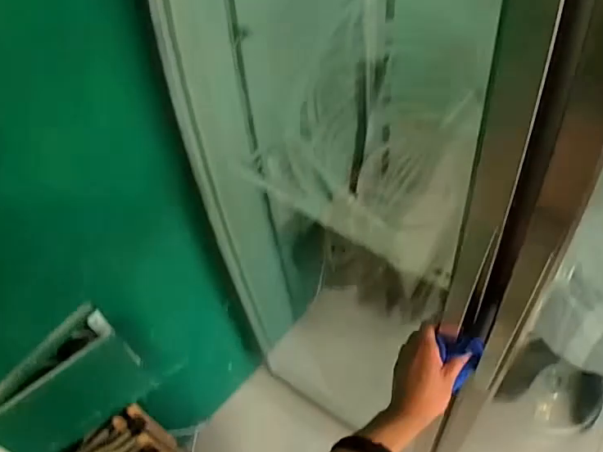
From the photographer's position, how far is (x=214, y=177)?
0.90m

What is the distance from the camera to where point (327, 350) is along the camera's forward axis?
4.721 feet

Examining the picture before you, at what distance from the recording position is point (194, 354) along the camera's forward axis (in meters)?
1.23

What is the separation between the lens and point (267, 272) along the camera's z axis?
1.20 meters

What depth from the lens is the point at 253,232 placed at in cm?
108.2

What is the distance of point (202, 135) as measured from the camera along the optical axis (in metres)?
0.84

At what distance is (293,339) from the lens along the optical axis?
1445mm

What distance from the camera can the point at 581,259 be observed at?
498mm
